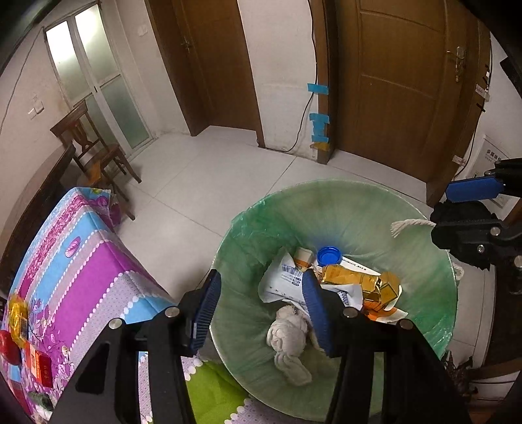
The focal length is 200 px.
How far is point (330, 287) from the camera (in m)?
0.220
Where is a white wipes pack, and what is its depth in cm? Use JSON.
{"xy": [282, 280], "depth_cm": 24.7}
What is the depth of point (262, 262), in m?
0.249
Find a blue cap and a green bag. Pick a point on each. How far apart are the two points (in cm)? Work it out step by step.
Blue cap: at (329, 256), depth: about 29.7 cm
Green bag: at (355, 208), depth: about 22.6 cm
Gap across the image: about 7.0 cm
Depth gap = 29.7 - 22.6 = 7.1 cm
Straight-line distance = sqrt(gap across the image^2 + depth gap^2) = sqrt(7.0^2 + 7.1^2) = 10.0 cm
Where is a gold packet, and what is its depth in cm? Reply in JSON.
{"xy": [357, 280], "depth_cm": 21.2}
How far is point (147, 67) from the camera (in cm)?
128.3
